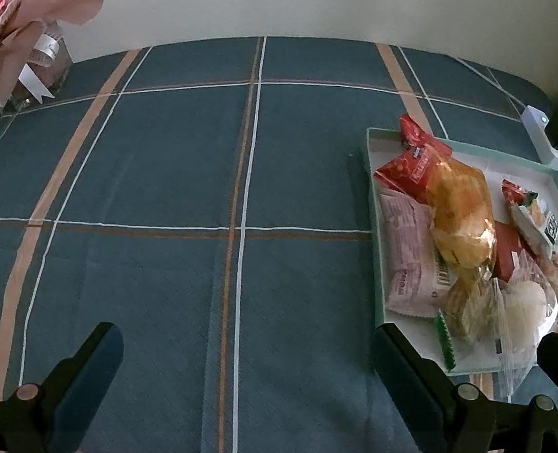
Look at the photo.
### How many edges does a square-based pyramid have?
Eight edges

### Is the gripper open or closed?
It is open.

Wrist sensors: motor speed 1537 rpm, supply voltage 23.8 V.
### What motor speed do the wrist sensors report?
1537 rpm

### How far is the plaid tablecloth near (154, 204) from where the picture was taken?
11.3 in

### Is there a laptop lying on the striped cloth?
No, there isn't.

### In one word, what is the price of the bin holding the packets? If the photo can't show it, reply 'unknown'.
Unknown

